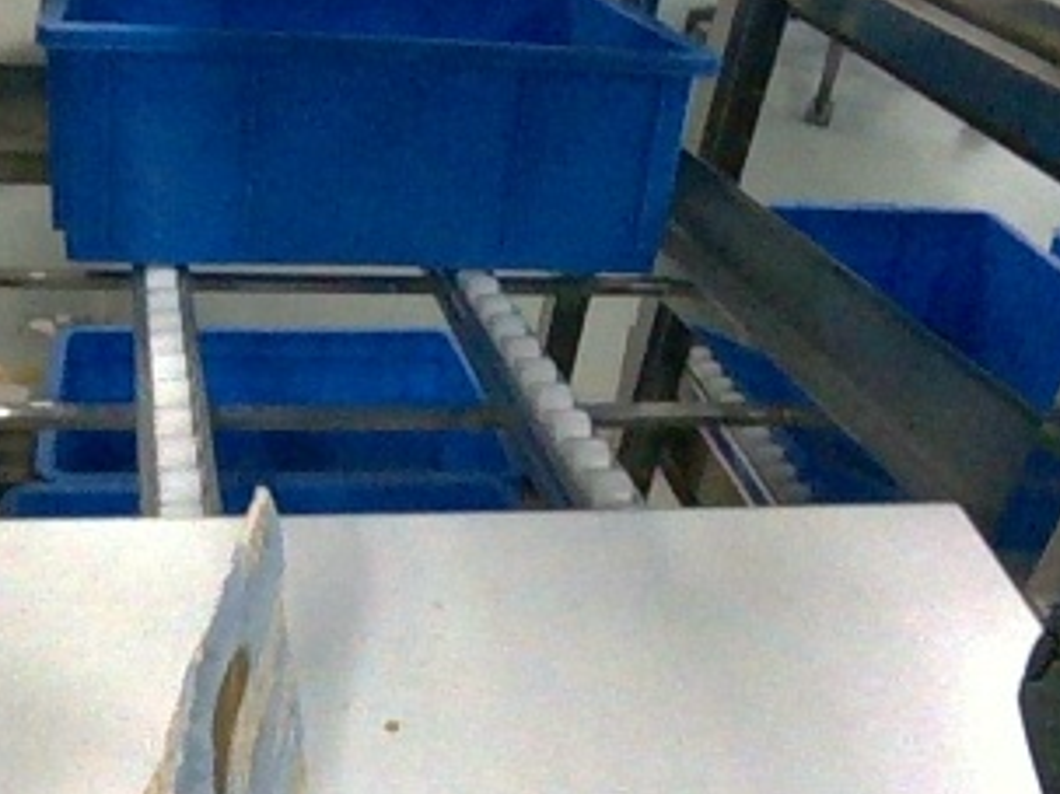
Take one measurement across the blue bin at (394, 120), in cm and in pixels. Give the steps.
True size: about 45.2 cm
Endpoints: (50, 107), (679, 131)
Apparent size = sqrt((679 - 50)^2 + (131 - 107)^2) = 629 px
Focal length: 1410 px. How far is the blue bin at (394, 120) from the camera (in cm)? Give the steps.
Depth = focal length * true size / apparent size = 1410 * 45.2 / 629 = 101.3 cm
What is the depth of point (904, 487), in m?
0.788
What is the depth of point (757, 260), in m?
1.033
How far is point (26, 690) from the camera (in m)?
0.506
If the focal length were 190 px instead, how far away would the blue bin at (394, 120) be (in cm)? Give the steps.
Depth = focal length * true size / apparent size = 190 * 45.2 / 629 = 13.7 cm
